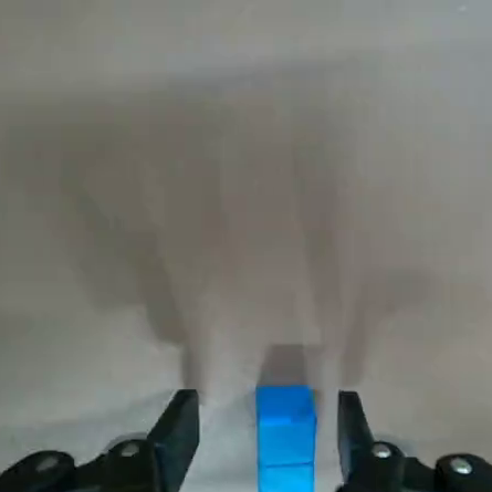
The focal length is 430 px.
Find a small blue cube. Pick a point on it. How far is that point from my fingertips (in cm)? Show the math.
Where the fingertips would meet: at (270, 410), depth ≈ 15.6 cm
Small blue cube: at (286, 420), depth ≈ 14.3 cm
Forward = object depth − fingertip depth = 14.3 − 15.6 = -1.3 cm
Right of the fingertips ≈ 0.6 cm
Down from the fingertips ≈ -0.1 cm
Straight-line distance = √(forward² + right² + down²) = √((-1.3)² + 0.6² + (-0.1)²) = 1.4 cm
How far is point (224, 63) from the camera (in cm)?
12.2
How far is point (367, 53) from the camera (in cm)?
12.4
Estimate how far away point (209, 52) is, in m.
0.121
